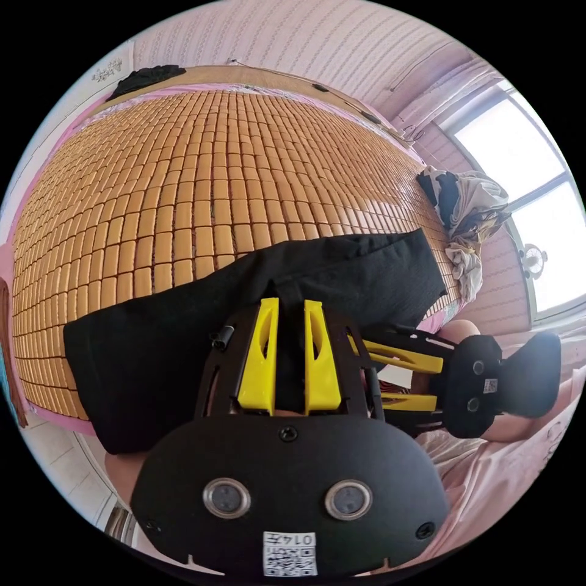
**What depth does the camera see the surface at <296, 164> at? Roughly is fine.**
25 centimetres

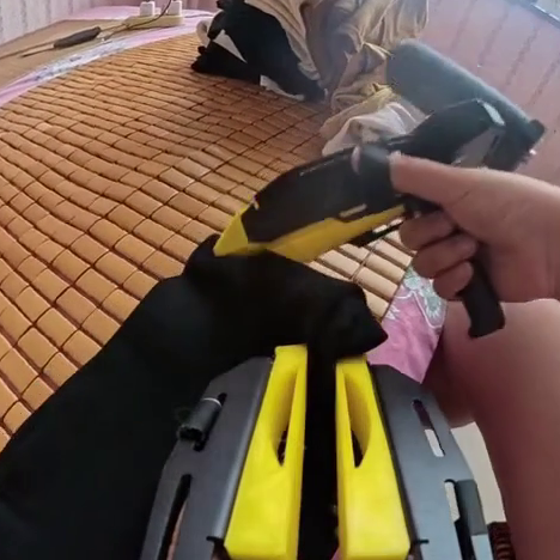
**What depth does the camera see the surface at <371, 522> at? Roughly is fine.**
5 centimetres

